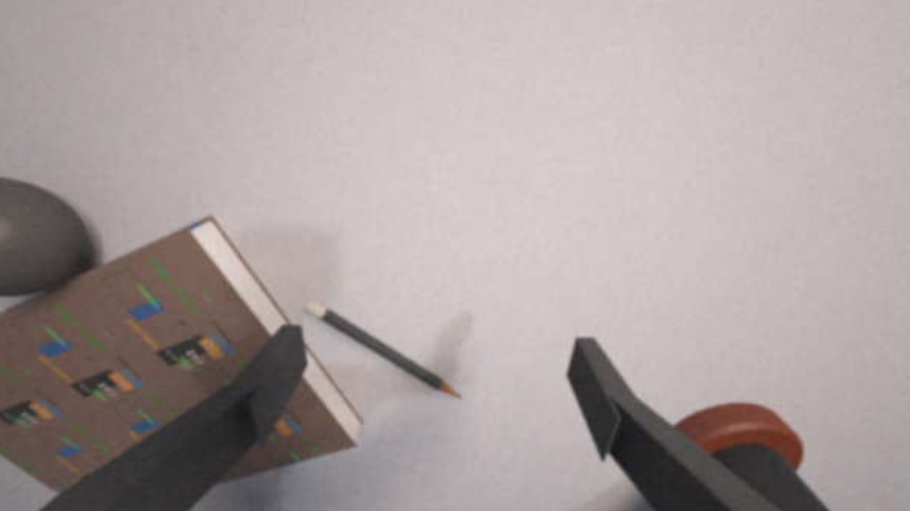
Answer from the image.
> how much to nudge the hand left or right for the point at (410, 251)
left by 1.8 cm
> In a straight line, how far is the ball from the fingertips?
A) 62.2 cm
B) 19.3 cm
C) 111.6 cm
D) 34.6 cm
B) 19.3 cm
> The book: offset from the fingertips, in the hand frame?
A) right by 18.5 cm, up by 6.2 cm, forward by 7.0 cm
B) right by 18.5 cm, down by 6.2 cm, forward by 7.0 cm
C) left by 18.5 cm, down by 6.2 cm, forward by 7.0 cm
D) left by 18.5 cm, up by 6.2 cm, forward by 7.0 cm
C) left by 18.5 cm, down by 6.2 cm, forward by 7.0 cm
